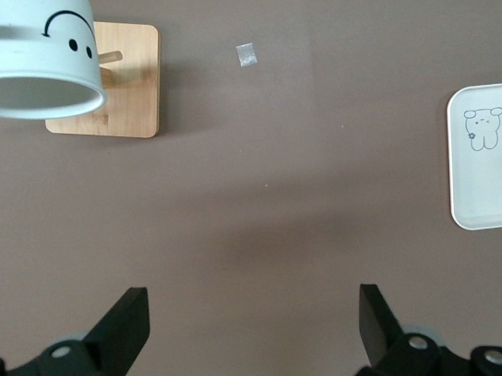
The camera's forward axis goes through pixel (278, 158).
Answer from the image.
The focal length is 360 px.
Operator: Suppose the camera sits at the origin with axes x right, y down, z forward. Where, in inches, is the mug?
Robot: (-6.3, -2.8, 9.3)
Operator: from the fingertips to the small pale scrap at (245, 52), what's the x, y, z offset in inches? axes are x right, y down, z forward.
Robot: (-1.5, -8.5, 13.9)
